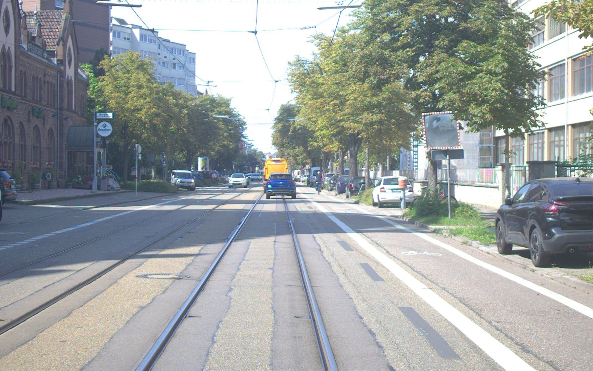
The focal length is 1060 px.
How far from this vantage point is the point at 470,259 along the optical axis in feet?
66.9

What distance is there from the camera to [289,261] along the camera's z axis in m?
18.7

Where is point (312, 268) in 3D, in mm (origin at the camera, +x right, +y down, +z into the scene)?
(291, 1409, 17316)

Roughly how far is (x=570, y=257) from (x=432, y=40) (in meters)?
16.1

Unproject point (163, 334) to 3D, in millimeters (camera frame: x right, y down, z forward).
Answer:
(-1258, 1459, 10170)

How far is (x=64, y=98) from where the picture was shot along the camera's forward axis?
69.7 metres

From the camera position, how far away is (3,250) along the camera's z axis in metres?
21.0

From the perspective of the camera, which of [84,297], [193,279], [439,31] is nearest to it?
[84,297]

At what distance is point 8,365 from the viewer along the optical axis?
838 centimetres

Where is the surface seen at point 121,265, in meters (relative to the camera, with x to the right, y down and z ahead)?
(-2.87, 1.37, 17.54)

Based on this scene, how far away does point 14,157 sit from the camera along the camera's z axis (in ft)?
186

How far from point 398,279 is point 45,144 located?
171 ft

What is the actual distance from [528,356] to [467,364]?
2.79 feet

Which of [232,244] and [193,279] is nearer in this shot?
[193,279]

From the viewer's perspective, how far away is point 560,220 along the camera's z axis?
18.1m

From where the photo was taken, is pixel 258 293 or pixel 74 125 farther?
pixel 74 125

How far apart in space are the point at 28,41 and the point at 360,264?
43773 mm

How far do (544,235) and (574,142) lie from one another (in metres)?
49.8

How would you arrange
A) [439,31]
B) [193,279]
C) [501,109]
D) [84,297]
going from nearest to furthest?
[84,297]
[193,279]
[501,109]
[439,31]

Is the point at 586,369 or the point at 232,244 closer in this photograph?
the point at 586,369

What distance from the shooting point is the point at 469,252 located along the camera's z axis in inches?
867

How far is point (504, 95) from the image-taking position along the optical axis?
960 inches

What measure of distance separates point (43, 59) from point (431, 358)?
56.9 metres
